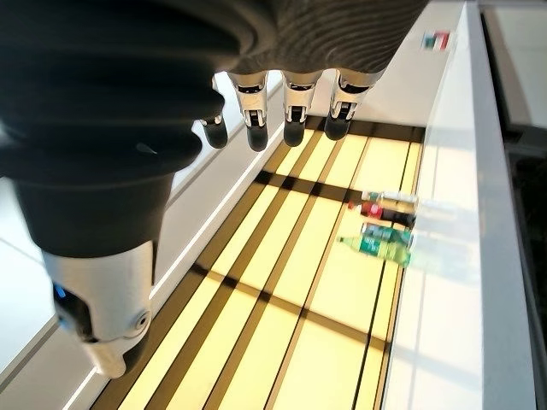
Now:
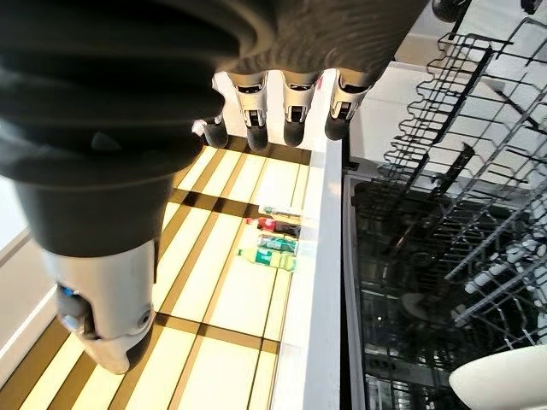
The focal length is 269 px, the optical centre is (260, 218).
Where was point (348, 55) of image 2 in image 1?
on the gripper
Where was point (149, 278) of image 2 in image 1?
on the gripper
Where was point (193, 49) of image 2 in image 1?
on the gripper
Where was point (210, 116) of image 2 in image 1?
on the gripper
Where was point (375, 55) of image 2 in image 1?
on the gripper
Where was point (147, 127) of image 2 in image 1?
on the gripper
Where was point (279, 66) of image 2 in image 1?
on the gripper
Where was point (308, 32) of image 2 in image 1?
on the gripper
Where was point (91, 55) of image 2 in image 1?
on the gripper
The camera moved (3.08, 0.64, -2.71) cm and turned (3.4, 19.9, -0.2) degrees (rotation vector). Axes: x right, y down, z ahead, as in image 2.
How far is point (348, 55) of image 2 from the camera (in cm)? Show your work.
In image 1: it moves with the camera, so can't triangulate
Depth by eye ≈ 7.8 cm
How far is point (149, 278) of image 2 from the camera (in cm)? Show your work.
In image 1: it moves with the camera, so can't triangulate
Depth by eye ≈ 7.7 cm
